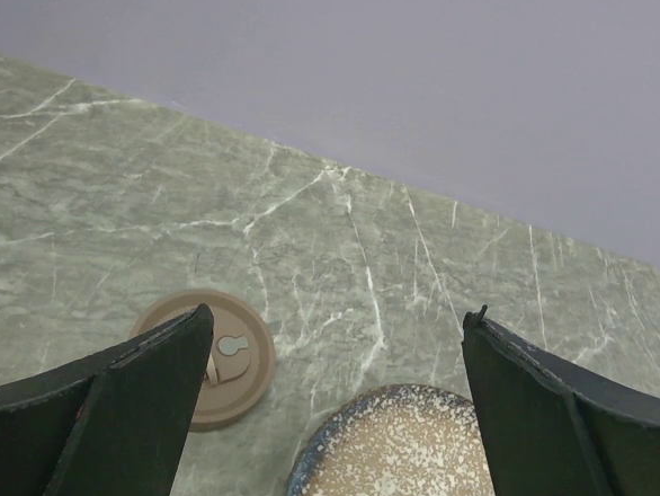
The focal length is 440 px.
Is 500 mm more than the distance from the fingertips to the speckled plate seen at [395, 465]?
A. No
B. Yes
B
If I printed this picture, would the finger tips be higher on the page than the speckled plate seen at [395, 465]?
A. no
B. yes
B
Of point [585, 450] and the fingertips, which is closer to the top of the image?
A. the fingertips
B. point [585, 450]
A
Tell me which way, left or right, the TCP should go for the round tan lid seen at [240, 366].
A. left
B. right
A
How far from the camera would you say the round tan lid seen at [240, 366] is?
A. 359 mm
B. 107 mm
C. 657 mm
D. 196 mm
A
